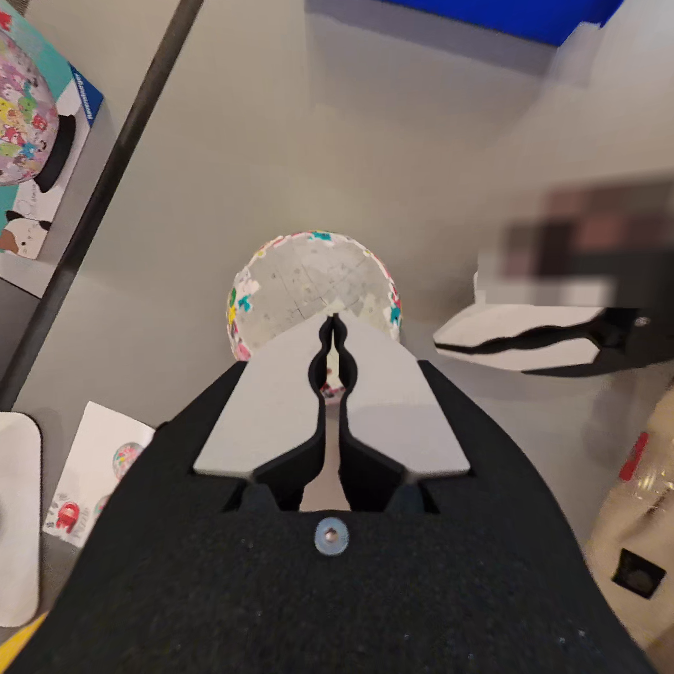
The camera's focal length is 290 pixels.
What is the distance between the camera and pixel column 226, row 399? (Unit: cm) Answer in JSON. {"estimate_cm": 8.1}
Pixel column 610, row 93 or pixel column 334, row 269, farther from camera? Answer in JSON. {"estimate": "pixel column 610, row 93"}
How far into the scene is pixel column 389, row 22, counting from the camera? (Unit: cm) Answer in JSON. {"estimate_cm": 28.3}
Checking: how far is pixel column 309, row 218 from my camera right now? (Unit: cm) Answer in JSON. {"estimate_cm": 29.0}
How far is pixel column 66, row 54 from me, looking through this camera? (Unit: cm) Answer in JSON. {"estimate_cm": 30.5}
